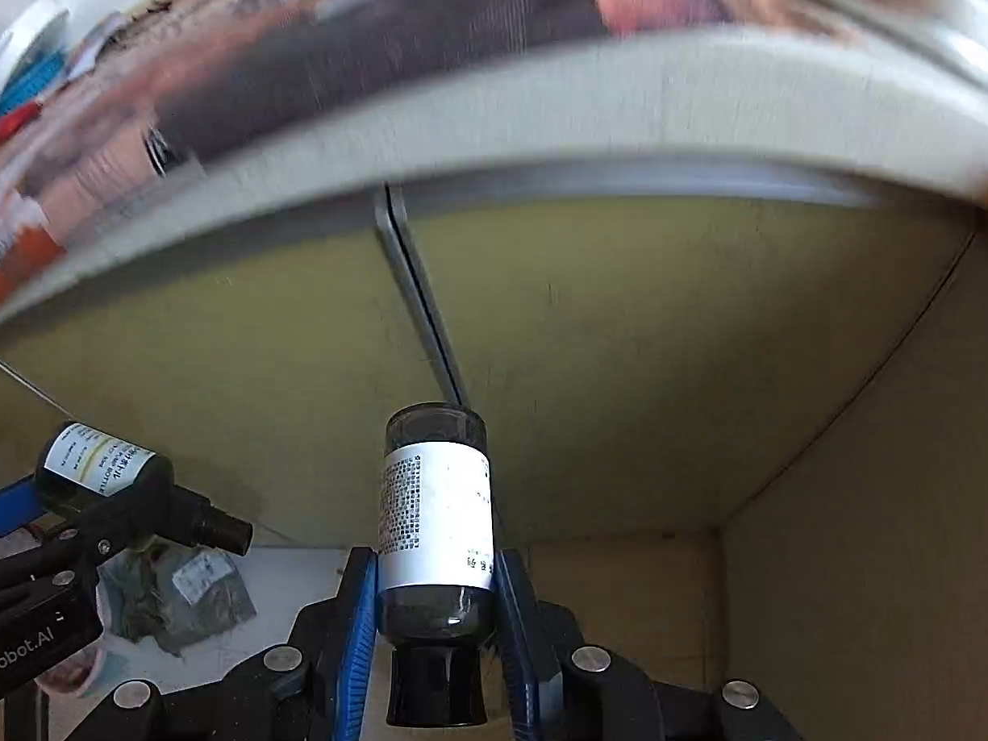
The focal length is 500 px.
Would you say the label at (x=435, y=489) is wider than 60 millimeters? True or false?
False.
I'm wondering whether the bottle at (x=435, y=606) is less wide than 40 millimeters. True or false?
True.
